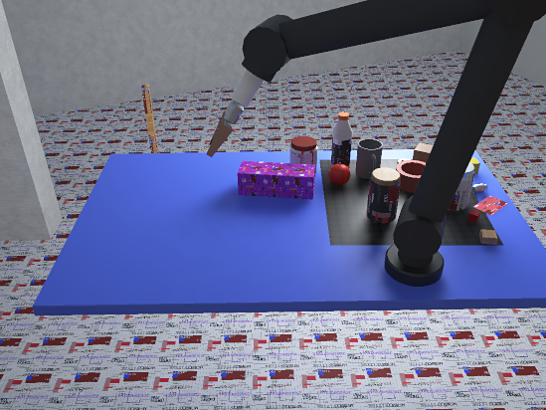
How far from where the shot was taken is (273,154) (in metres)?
1.701

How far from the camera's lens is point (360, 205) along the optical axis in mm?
1445

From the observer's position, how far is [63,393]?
1.999 metres

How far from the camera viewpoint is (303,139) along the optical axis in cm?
155.4

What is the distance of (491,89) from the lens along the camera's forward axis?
3.047ft

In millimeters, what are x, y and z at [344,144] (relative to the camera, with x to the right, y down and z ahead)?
(207, -174, 1556)

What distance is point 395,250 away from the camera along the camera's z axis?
1222 mm

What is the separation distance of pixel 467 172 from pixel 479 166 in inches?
11.75

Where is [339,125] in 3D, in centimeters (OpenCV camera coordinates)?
(19.1, -22.5, 153.9)

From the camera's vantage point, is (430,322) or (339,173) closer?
(339,173)

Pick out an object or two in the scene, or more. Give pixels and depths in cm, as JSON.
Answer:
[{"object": "block", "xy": [488, 237], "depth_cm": 128.5}, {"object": "bottle", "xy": [341, 141], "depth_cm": 155.0}, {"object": "jar", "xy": [303, 151], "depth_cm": 152.4}, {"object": "mug", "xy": [368, 157], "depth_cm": 152.8}]

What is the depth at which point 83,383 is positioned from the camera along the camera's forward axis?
2.037 metres

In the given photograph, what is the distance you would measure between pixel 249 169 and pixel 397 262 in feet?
1.645

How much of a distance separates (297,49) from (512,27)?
1.321 ft

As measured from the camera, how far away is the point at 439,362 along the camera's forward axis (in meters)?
2.107

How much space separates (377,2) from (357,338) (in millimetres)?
1554

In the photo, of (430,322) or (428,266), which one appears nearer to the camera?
(428,266)
